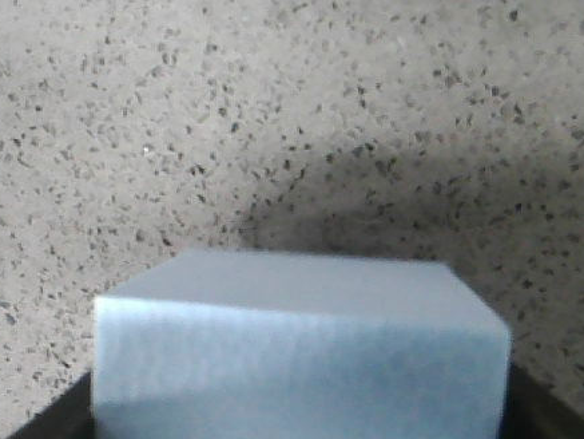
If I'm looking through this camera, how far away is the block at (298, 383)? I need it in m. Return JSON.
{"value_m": 0.088}
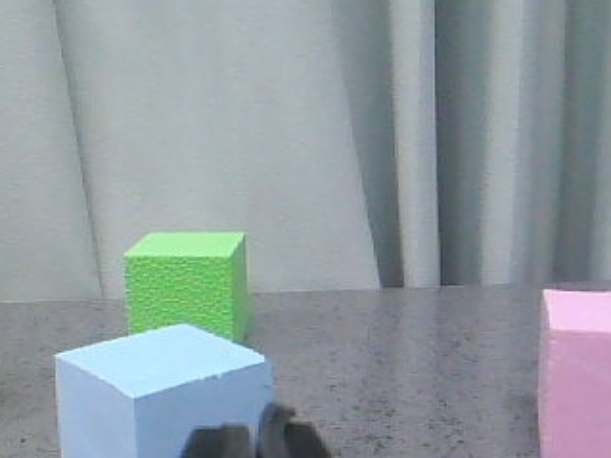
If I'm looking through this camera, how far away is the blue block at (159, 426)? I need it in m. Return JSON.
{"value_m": 0.315}
